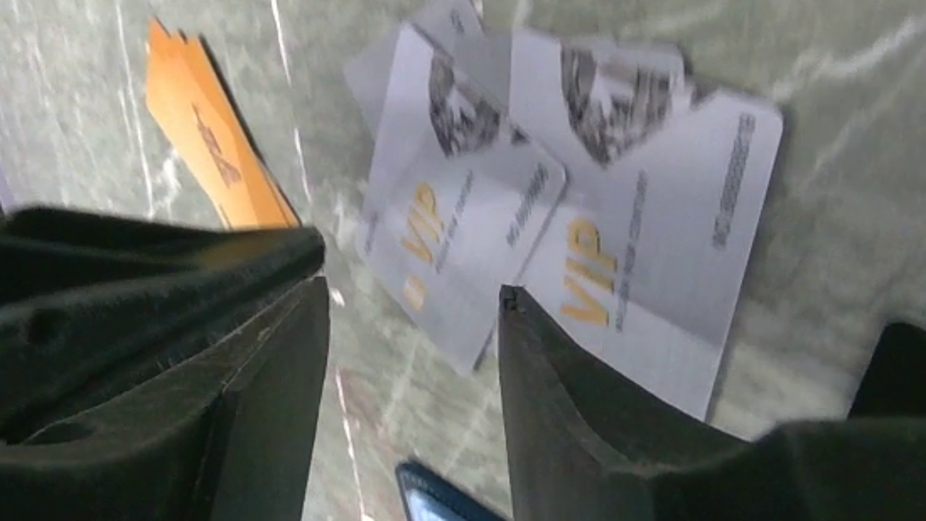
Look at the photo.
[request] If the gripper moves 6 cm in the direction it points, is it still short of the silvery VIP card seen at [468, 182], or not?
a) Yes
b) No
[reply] b) No
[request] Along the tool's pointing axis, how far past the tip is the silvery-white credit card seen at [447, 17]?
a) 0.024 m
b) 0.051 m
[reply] b) 0.051 m
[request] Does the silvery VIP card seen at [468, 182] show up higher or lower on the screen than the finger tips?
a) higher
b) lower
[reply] a) higher
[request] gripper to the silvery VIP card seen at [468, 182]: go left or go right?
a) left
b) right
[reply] b) right
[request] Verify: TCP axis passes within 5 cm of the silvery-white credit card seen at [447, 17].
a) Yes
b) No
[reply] a) Yes
